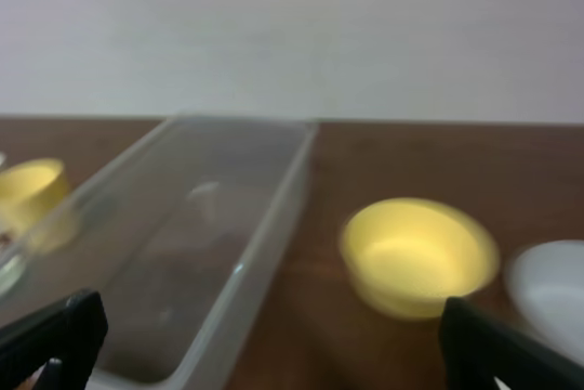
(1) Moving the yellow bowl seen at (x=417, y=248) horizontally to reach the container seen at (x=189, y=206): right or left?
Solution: left
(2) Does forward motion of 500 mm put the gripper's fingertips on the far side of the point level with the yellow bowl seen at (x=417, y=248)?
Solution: yep
